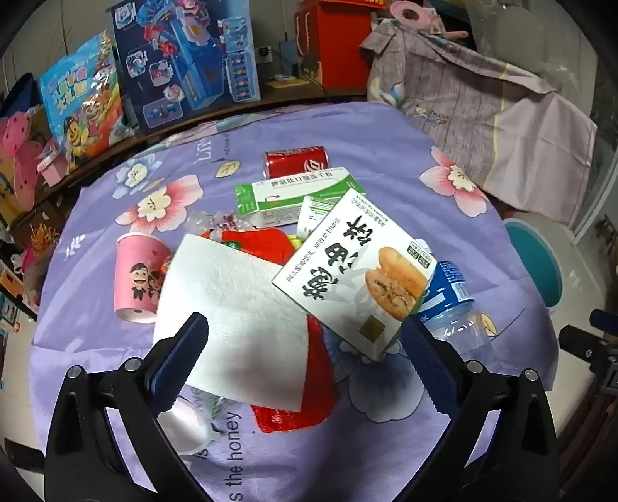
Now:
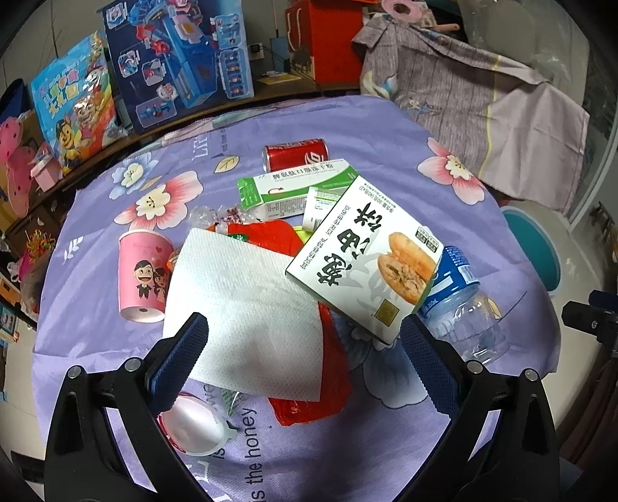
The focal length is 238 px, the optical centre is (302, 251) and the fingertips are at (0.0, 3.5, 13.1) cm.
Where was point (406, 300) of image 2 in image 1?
[394, 316]
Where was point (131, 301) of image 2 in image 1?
[126, 302]
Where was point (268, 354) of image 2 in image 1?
[253, 362]
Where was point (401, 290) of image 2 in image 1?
[389, 307]
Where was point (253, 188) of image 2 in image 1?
[251, 195]
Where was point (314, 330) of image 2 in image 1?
[300, 341]
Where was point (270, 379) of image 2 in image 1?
[255, 386]
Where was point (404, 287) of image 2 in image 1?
[392, 303]
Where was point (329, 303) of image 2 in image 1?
[314, 316]
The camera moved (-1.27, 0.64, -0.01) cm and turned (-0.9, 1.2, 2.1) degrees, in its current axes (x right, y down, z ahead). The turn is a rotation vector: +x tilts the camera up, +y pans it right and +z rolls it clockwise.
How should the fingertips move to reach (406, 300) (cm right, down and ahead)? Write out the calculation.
Same point in image 1: (394, 316)
Lens distortion: too large to triangulate
Estimated depth ≈ 16.3 cm
Right of the camera ≈ 7.8 cm
Down from the camera ≈ 3.7 cm
Offset = (right, down, depth) - fingertips = (7.8, 3.7, 16.3) - (0.0, 3.5, 13.1) = (7.8, 0.2, 3.2) cm
Between the fingers? no
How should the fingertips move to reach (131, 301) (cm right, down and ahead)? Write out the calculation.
Same point in image 1: (126, 302)
Lens distortion: too large to triangulate
Estimated depth ≈ 18.1 cm
Right of the camera ≈ -16.3 cm
Down from the camera ≈ 4.8 cm
Offset = (right, down, depth) - fingertips = (-16.3, 4.8, 18.1) - (0.0, 3.5, 13.1) = (-16.3, 1.3, 5.0) cm
Between the fingers? no
